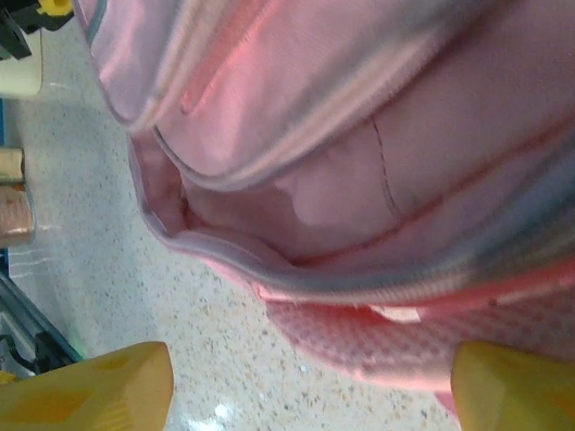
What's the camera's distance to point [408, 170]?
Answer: About 0.101 m from the camera.
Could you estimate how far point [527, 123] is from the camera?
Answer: Its depth is about 0.082 m.
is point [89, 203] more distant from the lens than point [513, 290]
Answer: yes
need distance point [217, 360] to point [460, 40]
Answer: I'd say 0.230 m.
